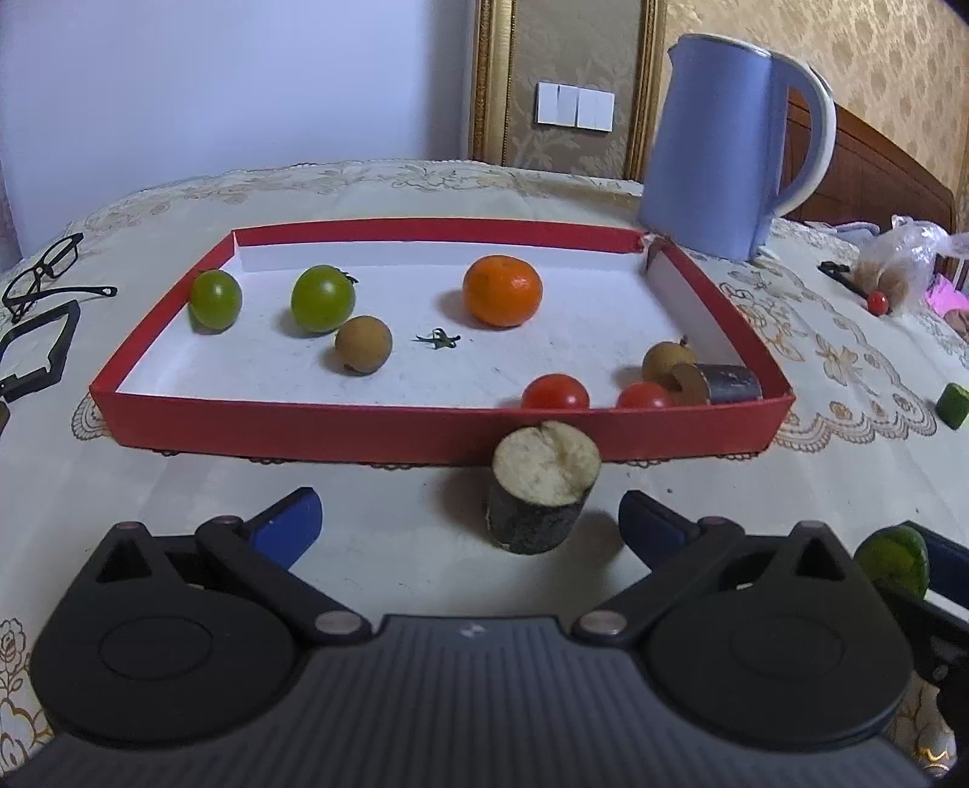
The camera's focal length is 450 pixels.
**Would the small brown fruit at (364, 343) be too wide to fit between fingers spread 2.1 inches apart?**
no

**in the frame, does the cut cylinder at (546, 466) sit left or right of the green fruit at (324, 296)?**
right

**in the frame, does the small brown fruit at (364, 343) sit left or right of the blue kettle at (711, 182)?**
left

